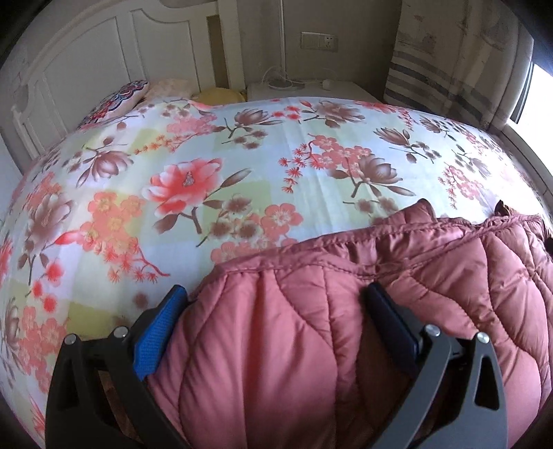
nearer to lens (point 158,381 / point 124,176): Point 158,381
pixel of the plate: No plate in this image
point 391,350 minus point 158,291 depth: -5.7 centimetres
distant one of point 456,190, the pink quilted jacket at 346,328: Point 456,190
